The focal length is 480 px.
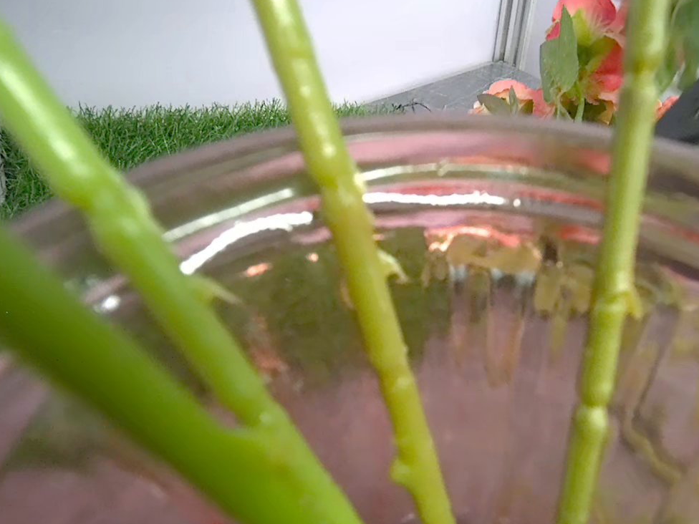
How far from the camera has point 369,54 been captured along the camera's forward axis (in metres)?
0.62

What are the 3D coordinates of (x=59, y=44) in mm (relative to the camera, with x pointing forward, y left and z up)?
(450, 229, 161)

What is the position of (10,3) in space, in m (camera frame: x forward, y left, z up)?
(0.423, 0.247, 0.176)

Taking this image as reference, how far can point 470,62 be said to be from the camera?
0.71 m

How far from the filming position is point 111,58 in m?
0.47

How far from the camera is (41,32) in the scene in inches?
17.29

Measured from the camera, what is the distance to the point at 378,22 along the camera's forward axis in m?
0.61

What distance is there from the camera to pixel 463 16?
671mm

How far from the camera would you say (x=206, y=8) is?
0.50 meters

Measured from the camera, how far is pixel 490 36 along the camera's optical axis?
712mm

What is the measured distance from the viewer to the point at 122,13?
1.527 ft
